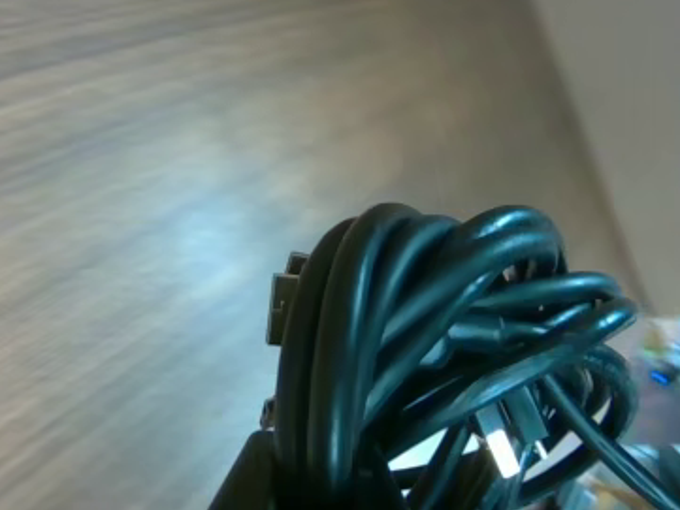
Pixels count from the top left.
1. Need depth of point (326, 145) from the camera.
Roughly 44.9 cm from the viewpoint.
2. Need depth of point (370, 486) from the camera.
Roughly 7.4 cm from the viewpoint.
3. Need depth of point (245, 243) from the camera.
Roughly 37.9 cm from the viewpoint.
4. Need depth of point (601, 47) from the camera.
Roughly 76.7 cm from the viewpoint.
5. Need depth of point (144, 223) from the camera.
Roughly 33.1 cm from the viewpoint.
